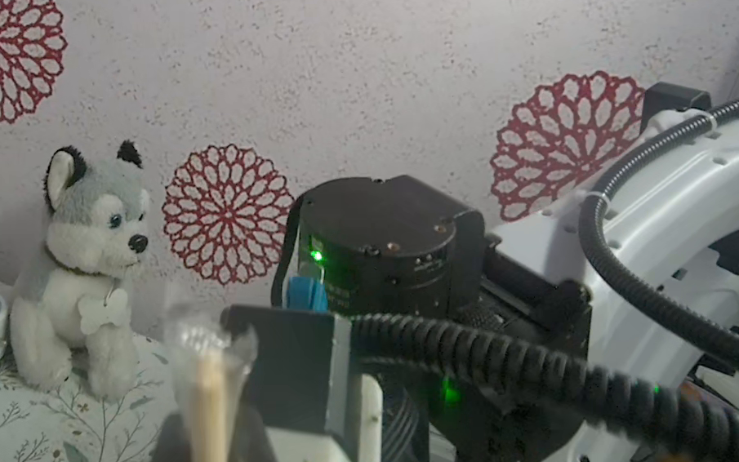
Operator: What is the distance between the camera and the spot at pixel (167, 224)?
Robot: 0.673 m, roughly.
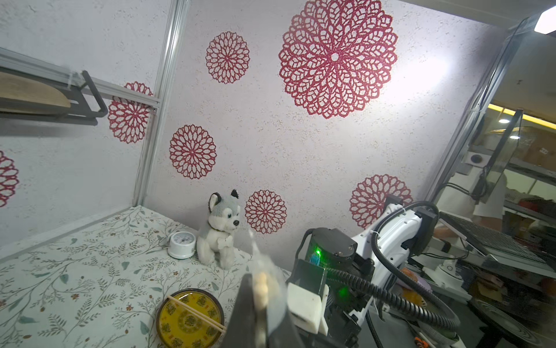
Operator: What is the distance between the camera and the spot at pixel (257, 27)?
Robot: 0.693 m, roughly.
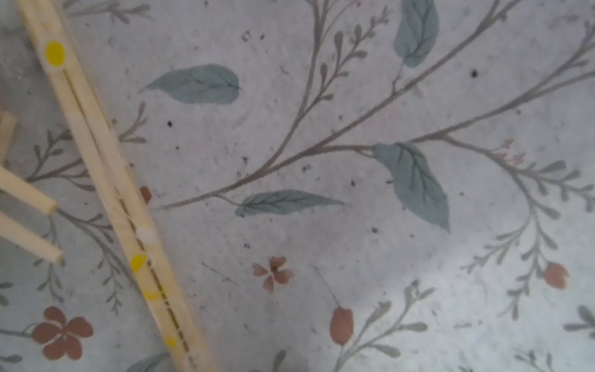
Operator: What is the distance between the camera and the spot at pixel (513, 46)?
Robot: 0.102 m, roughly.
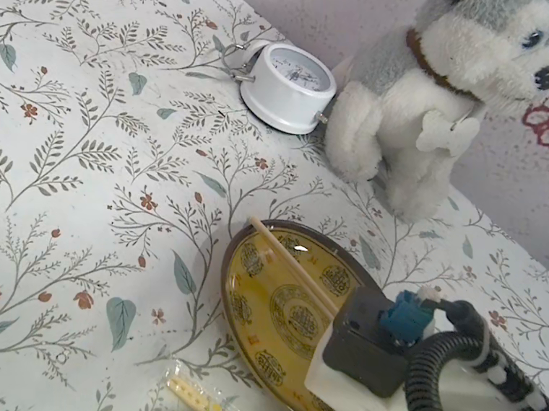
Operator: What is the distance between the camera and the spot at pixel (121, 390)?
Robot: 0.259 m, roughly.
